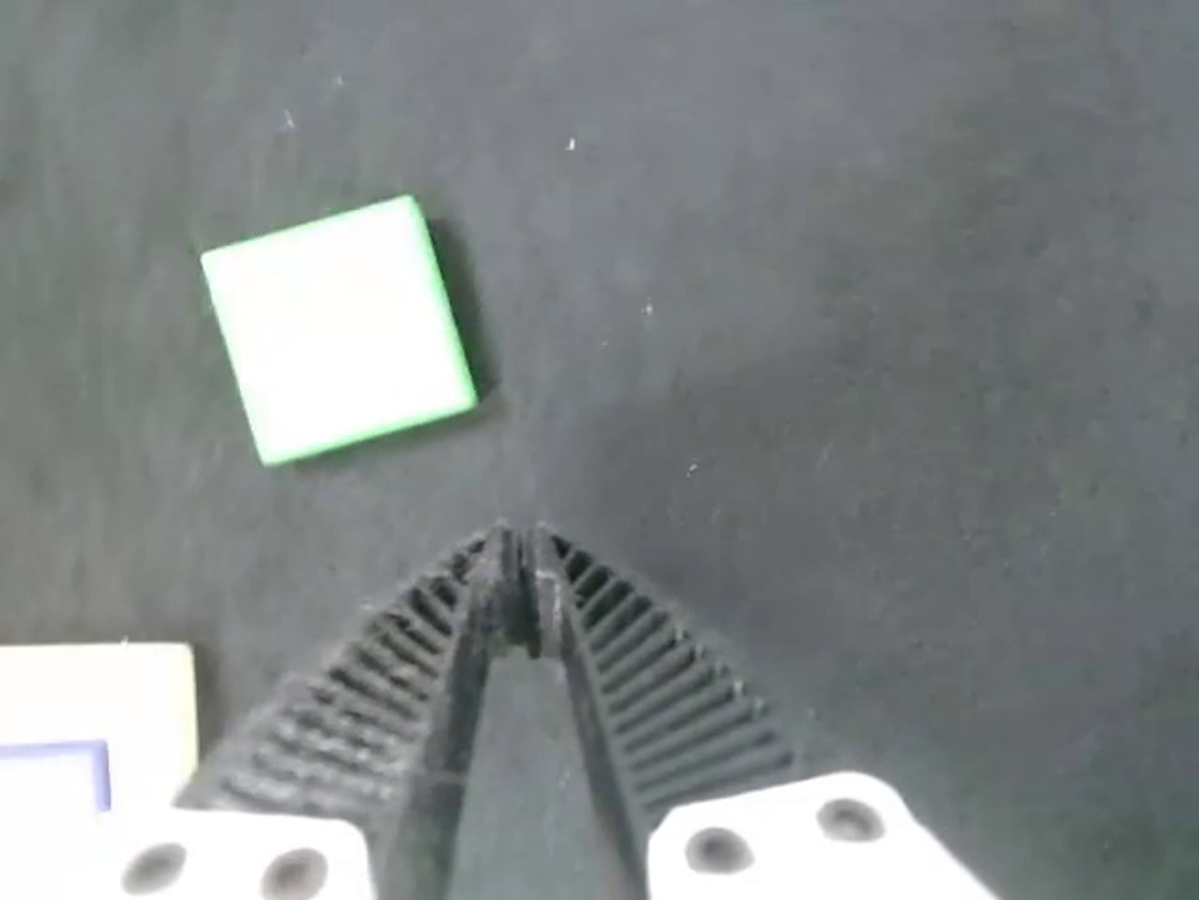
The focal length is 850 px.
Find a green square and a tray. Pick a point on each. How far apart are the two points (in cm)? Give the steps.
Green square: at (338, 329), depth ≈ 13.7 cm
Tray: at (83, 690), depth ≈ 14.7 cm
Difference in the image plane ≈ 7.7 cm
Depth difference = 14.7 − 13.7 = 1.0 cm
Straight-line distance = √(difference in the image plane² + depth difference²) = √(7.7² + 1.0²) = 7.8 cm
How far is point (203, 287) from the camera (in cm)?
14.8
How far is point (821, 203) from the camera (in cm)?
14.5
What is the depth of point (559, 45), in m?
0.146
